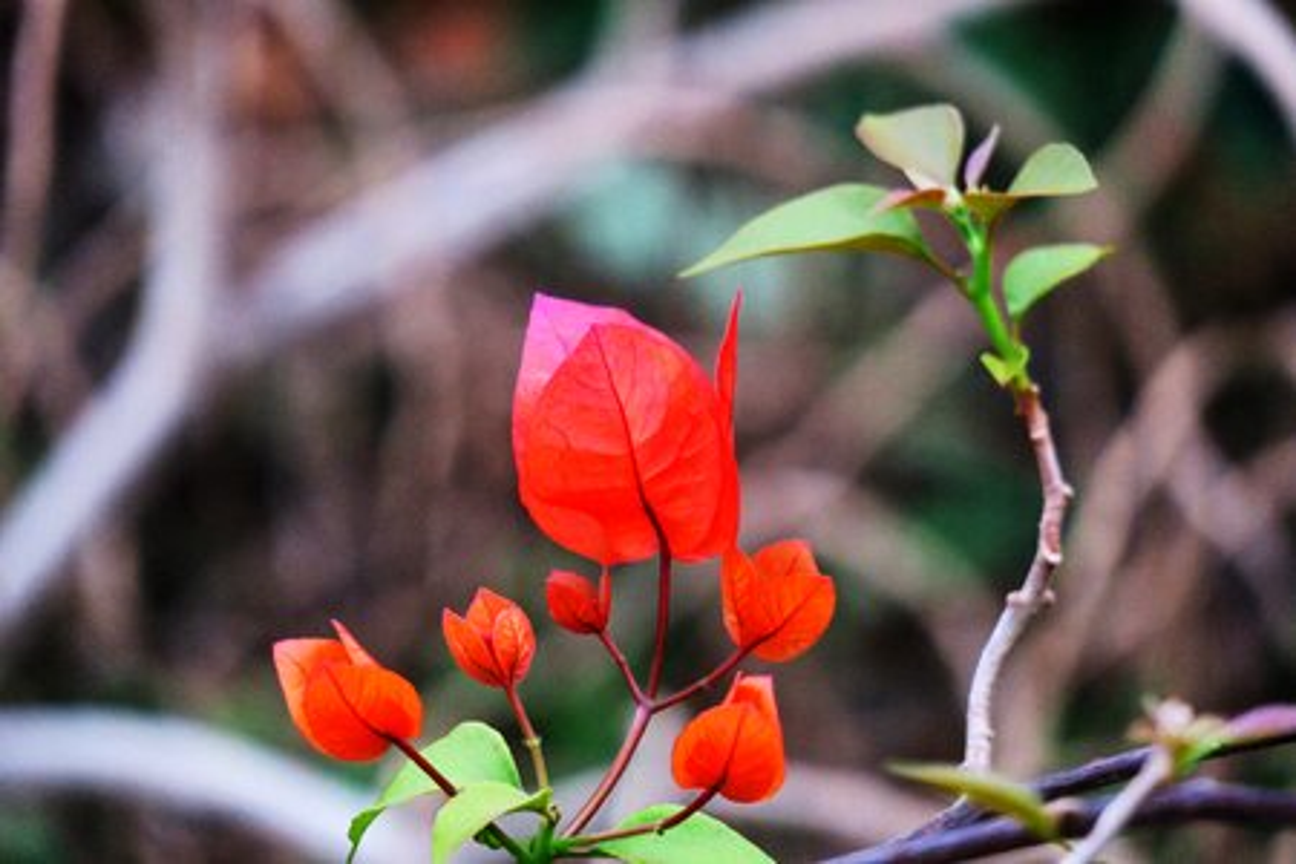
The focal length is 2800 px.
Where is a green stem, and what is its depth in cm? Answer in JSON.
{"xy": [989, 300], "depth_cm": 43.3}
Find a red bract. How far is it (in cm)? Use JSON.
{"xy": [623, 436], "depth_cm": 40.3}
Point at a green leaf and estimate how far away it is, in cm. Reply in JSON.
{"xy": [822, 228], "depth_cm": 42.3}
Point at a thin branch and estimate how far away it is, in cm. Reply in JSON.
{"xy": [1029, 586], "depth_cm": 40.5}
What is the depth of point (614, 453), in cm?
40.6
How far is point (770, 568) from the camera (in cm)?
40.5
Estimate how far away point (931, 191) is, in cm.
42.3
